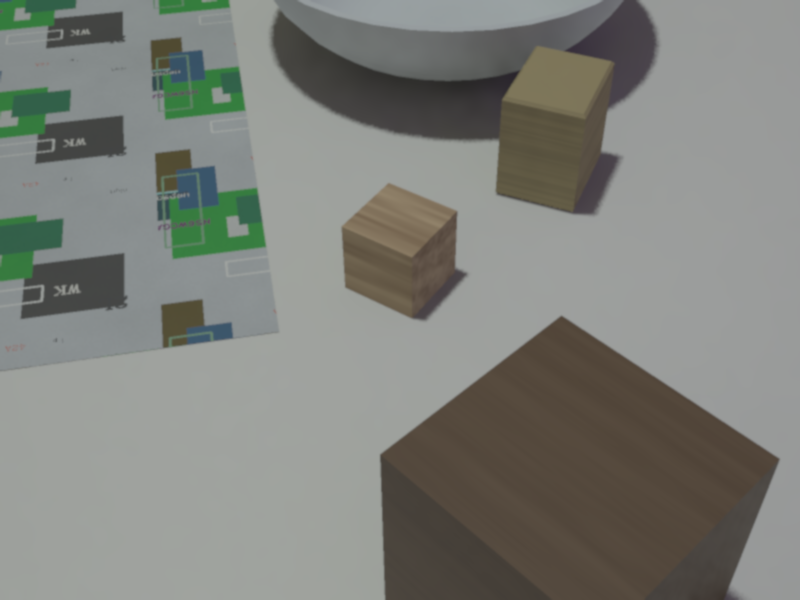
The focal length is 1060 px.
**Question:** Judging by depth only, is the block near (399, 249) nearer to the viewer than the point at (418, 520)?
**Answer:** no

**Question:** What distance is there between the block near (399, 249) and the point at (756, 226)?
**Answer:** 12.8 centimetres

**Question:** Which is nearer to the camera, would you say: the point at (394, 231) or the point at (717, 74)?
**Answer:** the point at (394, 231)

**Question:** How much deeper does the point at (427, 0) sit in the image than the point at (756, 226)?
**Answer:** 10.3 centimetres

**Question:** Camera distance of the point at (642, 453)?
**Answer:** 21.6 centimetres

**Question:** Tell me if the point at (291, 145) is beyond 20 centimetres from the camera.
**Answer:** yes

